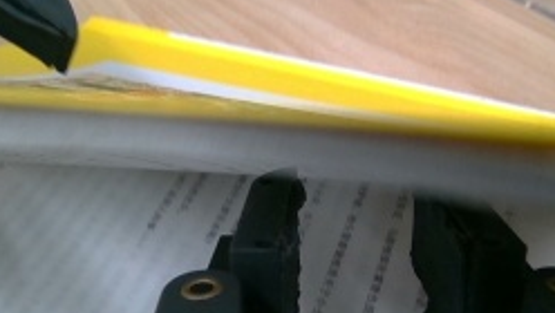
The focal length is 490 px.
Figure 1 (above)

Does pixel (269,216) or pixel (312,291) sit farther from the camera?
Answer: Pixel (312,291).
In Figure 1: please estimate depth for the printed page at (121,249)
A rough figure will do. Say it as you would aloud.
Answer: Sixteen centimetres.
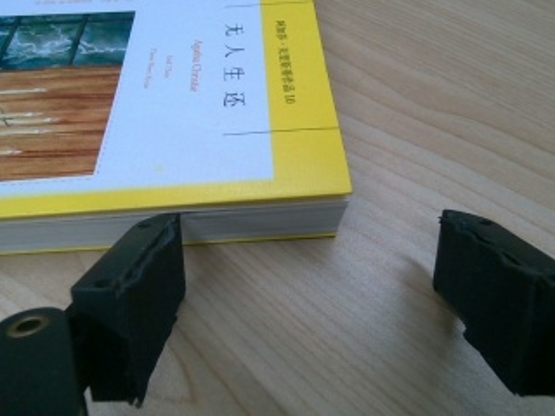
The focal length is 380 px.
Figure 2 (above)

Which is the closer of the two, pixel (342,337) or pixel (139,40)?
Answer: Pixel (342,337).
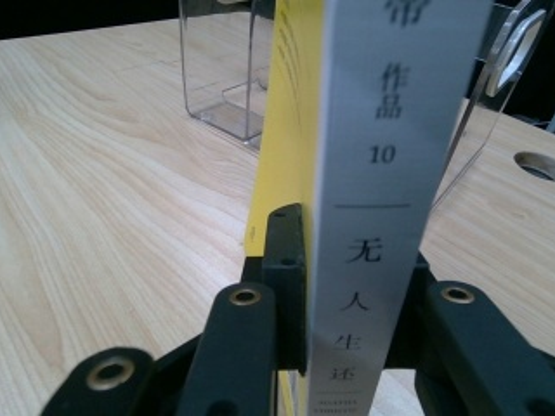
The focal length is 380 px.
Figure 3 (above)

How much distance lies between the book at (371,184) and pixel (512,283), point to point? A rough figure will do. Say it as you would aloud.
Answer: Twenty-three centimetres.
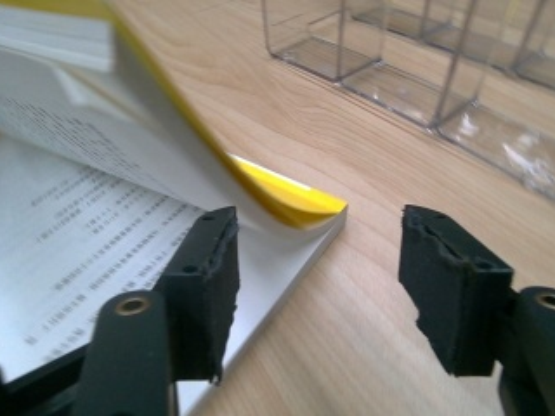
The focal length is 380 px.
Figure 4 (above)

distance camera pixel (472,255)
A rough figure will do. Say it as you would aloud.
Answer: Seven centimetres.
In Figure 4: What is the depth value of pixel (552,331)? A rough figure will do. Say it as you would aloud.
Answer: Six centimetres.
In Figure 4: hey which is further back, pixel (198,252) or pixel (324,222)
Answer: Pixel (324,222).
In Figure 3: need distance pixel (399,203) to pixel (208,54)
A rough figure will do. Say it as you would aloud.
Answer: Thirty-one centimetres.
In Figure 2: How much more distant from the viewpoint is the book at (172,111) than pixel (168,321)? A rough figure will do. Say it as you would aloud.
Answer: Four centimetres.
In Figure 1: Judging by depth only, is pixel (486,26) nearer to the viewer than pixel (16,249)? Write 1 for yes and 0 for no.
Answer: 0
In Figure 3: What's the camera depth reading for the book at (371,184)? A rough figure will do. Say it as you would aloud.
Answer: Five centimetres.
